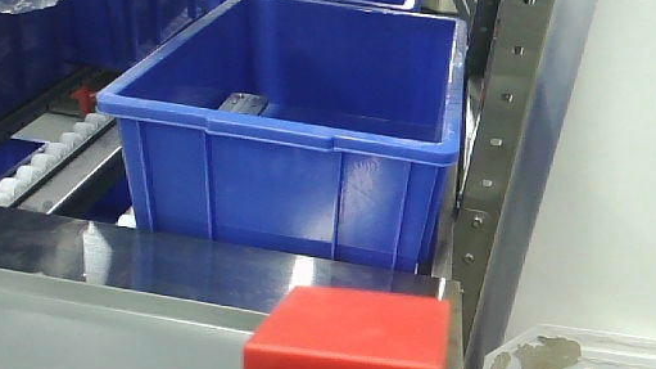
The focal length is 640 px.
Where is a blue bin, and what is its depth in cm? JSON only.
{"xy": [331, 175], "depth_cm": 60.3}
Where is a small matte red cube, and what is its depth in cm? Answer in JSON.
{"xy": [345, 364], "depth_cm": 10.6}
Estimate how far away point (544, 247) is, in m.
0.819
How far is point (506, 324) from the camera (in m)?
0.885
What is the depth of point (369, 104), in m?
0.984
